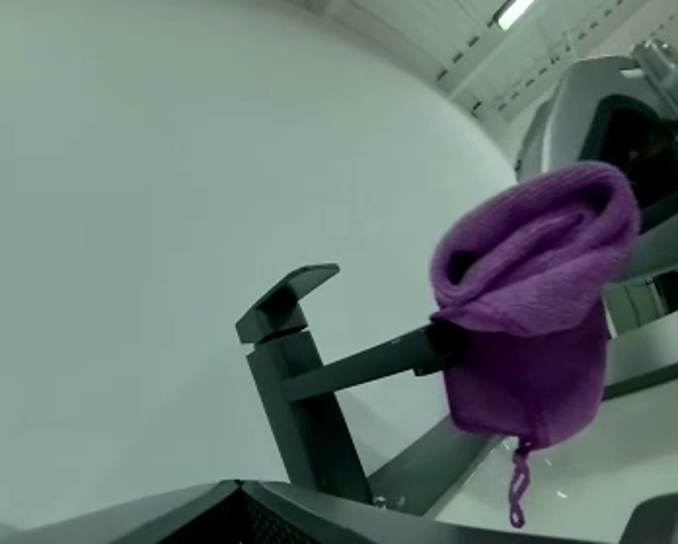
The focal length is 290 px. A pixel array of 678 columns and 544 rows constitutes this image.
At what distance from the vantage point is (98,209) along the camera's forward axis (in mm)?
223

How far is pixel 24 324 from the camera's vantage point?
0.136 metres

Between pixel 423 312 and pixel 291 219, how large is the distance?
0.248 meters

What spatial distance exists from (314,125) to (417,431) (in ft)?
1.798

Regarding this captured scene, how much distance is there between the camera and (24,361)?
0.124 meters

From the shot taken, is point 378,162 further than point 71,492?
Yes

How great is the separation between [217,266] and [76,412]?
0.186 metres

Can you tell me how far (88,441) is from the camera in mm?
130

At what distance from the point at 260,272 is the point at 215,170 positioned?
14.9 centimetres

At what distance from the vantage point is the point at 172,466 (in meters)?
0.160

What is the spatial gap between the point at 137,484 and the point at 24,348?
13.7 cm

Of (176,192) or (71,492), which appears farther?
(176,192)

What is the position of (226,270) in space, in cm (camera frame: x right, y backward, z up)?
(-11.0, -28.1, 0.5)

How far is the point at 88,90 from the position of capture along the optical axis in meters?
0.293

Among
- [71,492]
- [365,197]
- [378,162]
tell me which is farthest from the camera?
[378,162]

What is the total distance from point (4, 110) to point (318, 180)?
1.465 feet

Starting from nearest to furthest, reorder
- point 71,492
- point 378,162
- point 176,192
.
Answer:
point 71,492
point 176,192
point 378,162

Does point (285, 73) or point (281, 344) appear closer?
point (281, 344)

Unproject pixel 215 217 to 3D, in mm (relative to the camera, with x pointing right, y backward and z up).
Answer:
(-131, -307, 64)

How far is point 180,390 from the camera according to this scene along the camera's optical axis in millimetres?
194

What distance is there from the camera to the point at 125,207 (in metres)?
0.243

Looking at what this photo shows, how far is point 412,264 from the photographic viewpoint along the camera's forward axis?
522 millimetres

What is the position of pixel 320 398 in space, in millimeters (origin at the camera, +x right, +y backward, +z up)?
(-9, -190, -85)
